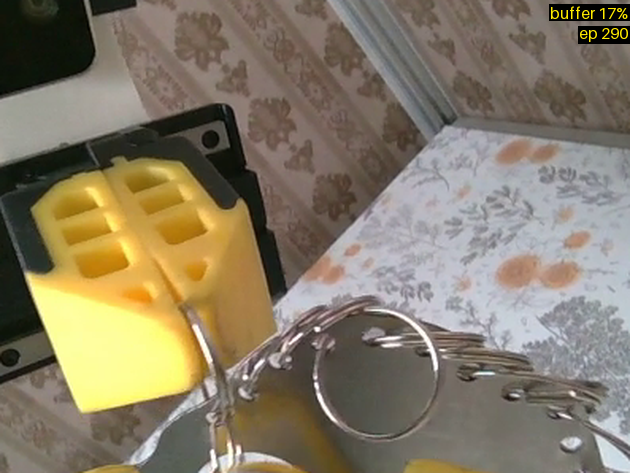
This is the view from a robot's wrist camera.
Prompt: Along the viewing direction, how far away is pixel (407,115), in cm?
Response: 87.9 centimeters

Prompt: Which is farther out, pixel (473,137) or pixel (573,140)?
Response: pixel (473,137)

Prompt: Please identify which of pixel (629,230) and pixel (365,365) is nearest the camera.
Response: pixel (365,365)

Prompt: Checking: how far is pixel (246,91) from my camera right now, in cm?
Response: 77.4 centimeters

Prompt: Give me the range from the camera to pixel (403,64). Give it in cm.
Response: 83.1 centimeters

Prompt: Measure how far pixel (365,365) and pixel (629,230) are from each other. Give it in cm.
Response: 46.6 centimeters

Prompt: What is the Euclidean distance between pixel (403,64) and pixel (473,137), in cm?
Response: 14.3 centimeters

